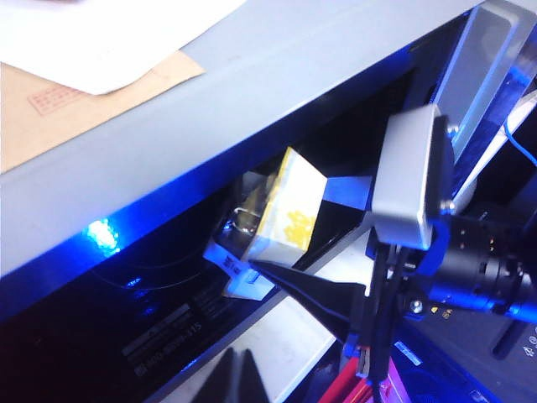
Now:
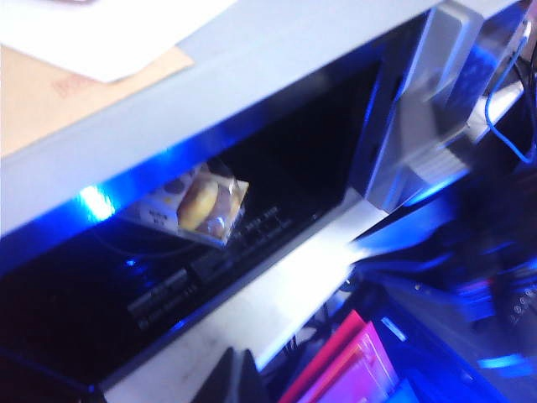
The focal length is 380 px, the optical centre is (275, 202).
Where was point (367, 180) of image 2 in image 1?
hidden
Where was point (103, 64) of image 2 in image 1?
[92, 73]
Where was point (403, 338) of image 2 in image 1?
[417, 363]
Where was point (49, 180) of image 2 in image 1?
[18, 225]
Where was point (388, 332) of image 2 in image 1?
[402, 357]
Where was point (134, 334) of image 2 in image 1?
[131, 383]
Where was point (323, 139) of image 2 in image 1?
[341, 156]
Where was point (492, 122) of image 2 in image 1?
[511, 132]
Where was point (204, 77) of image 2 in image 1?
[217, 88]
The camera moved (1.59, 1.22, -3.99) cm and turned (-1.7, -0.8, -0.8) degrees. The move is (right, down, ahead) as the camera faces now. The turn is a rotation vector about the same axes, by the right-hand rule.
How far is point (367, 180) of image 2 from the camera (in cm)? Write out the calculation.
Match in image 1: hidden, so can't triangulate
Depth ≈ 43.1 cm
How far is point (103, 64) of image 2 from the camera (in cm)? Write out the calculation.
Match in image 1: (92, 73)
Lens distortion: small
With the camera's turn undone = (92, 73) rotated by (1.7, 0.8, 0.8) degrees = (98, 59)
Shift in x = 98 - 103 = -5 px, too small to triangulate
Depth ≈ 20.5 cm
